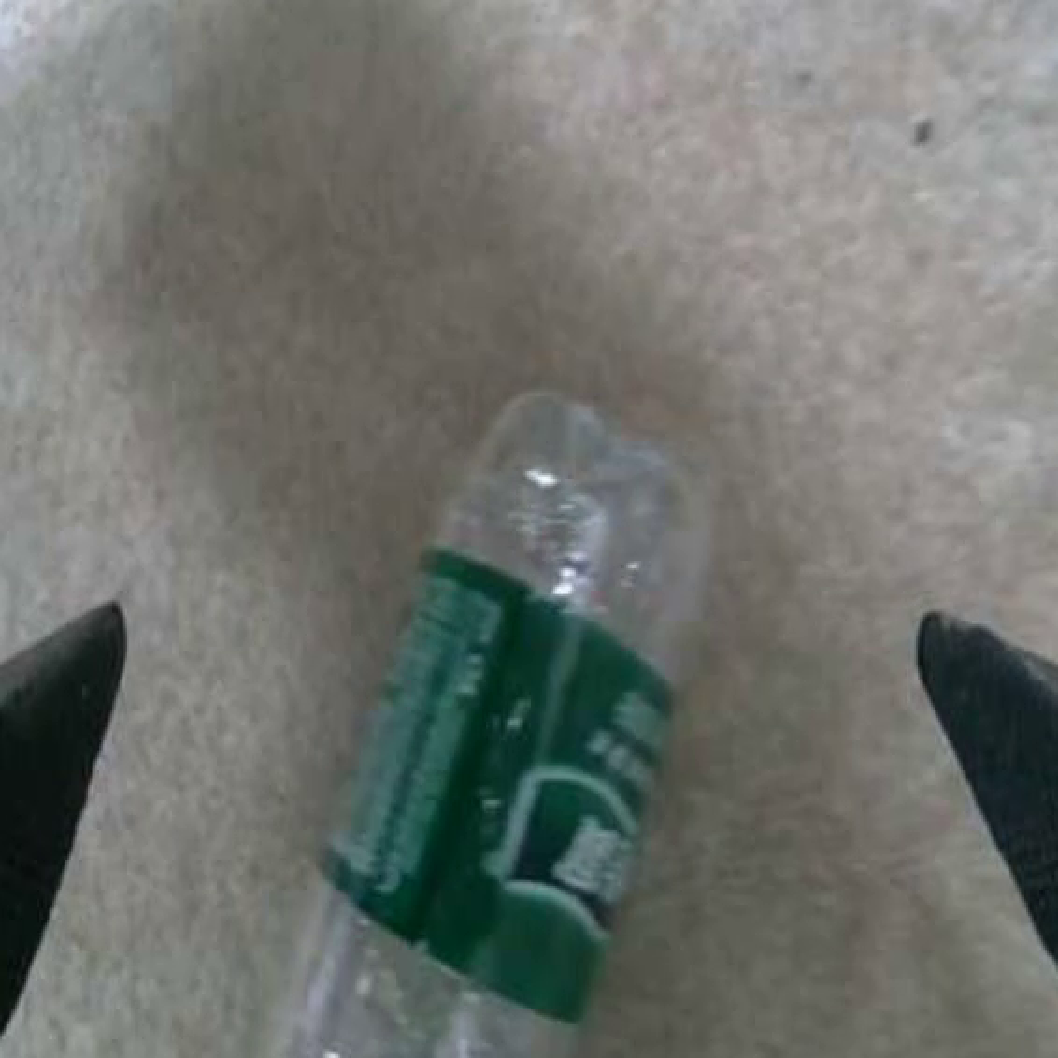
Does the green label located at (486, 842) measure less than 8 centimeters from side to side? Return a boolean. true
